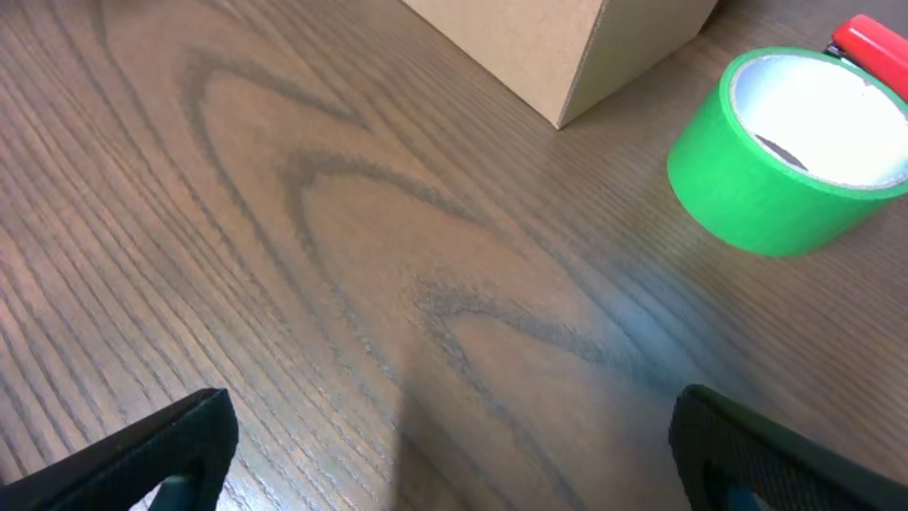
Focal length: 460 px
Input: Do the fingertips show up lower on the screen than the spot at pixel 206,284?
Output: Yes.
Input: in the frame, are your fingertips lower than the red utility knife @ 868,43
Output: Yes.
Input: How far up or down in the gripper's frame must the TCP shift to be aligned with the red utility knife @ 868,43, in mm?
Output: The up/down offset of the red utility knife @ 868,43 from the tool axis, in the end effector's frame, is 72 mm up.
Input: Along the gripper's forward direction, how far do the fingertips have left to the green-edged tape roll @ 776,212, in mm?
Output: The axial distance from the jaws to the green-edged tape roll @ 776,212 is 115 mm.
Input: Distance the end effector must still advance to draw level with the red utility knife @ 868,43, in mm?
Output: The axial distance from the jaws to the red utility knife @ 868,43 is 200 mm.
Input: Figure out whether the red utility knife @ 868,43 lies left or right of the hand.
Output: Horizontally, the red utility knife @ 868,43 is offset from the gripper to the right.
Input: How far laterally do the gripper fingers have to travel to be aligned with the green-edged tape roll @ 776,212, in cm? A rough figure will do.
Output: The sideways correction needed to align the end effector with the green-edged tape roll @ 776,212 is 14 cm right.
